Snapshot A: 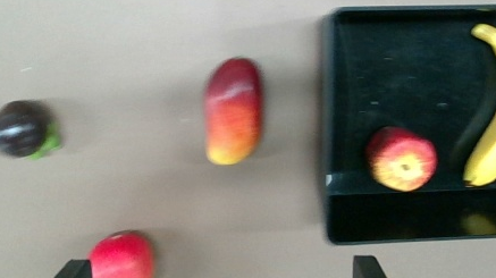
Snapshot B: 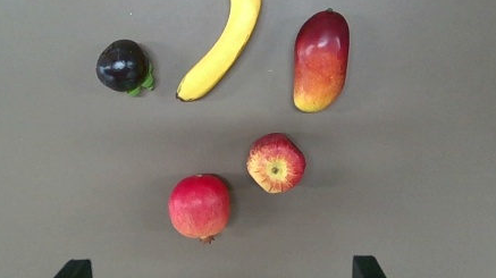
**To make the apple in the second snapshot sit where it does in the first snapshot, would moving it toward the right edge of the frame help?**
Yes

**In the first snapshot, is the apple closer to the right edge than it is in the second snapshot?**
Yes

